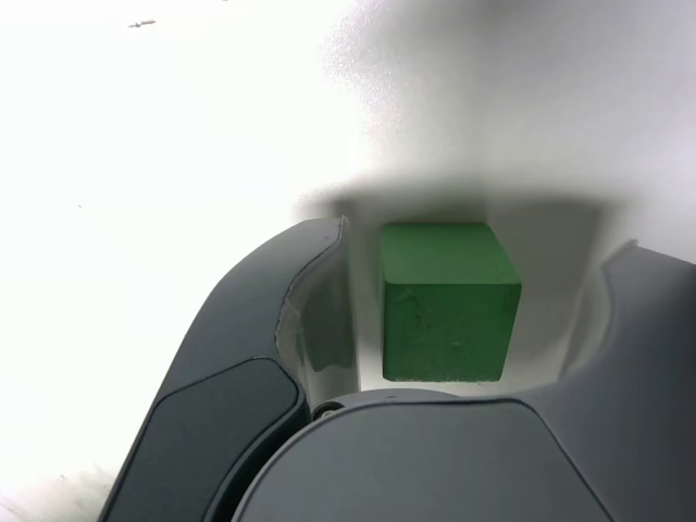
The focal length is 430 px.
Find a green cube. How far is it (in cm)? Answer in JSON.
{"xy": [452, 287], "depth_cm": 11.9}
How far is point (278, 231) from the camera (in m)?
0.159
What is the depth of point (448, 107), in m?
0.134
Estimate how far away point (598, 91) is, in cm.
13.0
